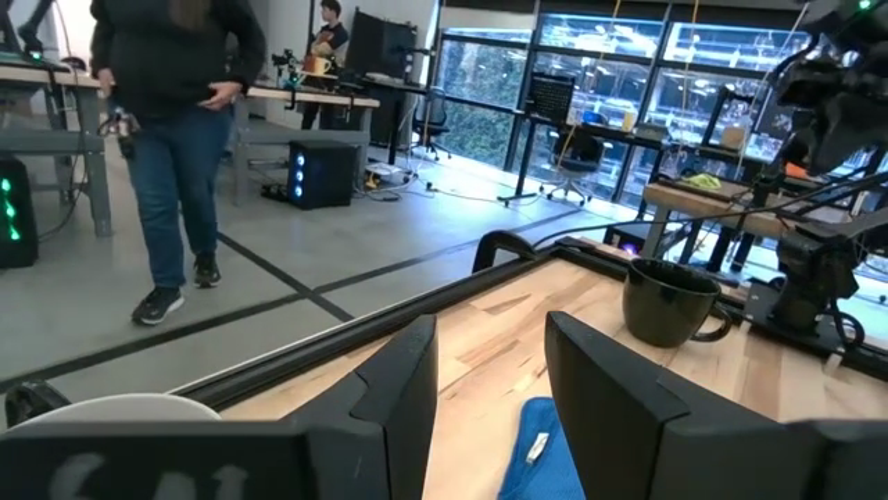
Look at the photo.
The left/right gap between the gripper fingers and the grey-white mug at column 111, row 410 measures 175mm left.
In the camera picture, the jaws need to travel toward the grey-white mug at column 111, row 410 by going down.
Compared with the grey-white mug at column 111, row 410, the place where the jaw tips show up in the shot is higher.
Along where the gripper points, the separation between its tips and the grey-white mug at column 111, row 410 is 81mm.
